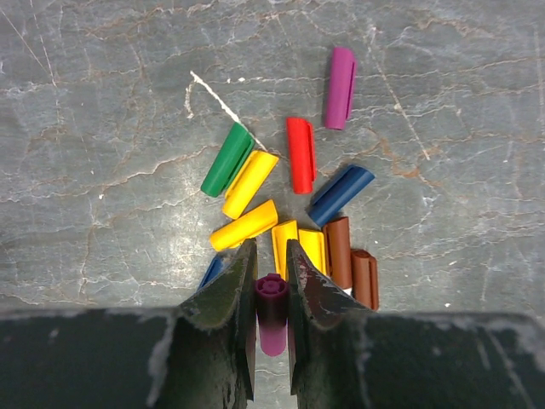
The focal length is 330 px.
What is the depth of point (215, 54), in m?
0.181
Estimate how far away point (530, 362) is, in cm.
3.1
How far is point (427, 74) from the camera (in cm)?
18.6
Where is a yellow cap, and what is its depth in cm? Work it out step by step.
Pixel: (260, 162)
Opposite edges: (224, 214), (267, 152)
Span in pixels = √((267 − 224)² + (214 − 152)²) = 75 px
Real span ≈ 4.1 cm
Depth = focal length × real span ÷ span in pixels = 330 × 4.1 ÷ 75 = 18.0 cm
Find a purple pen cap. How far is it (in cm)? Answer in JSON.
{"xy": [271, 289], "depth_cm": 11.6}
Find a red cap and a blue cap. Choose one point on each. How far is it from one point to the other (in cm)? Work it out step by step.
Red cap: at (300, 128), depth ≈ 17.7 cm
Blue cap: at (339, 191), depth ≈ 18.5 cm
Difference in the image plane ≈ 4.0 cm
Depth difference = 18.5 − 17.7 = 0.8 cm
Distance = √(difference in the image plane² + depth difference²) = √(4.0² + 0.8²) = 4.1 cm
